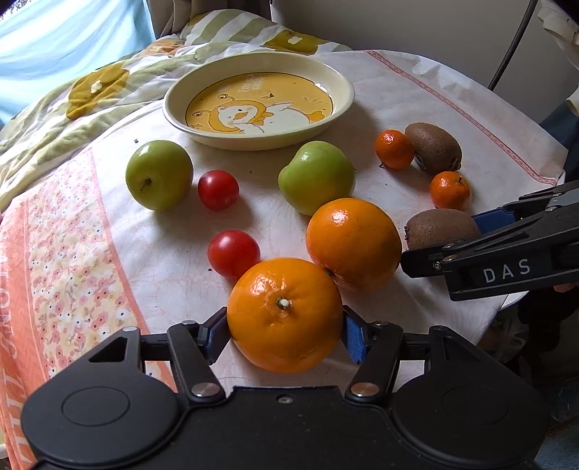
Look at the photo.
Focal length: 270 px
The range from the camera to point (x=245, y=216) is 7.9 in.
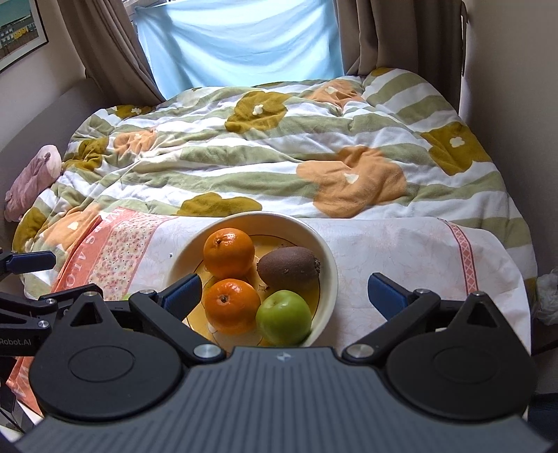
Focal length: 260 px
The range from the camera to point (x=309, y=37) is 44.3 in.
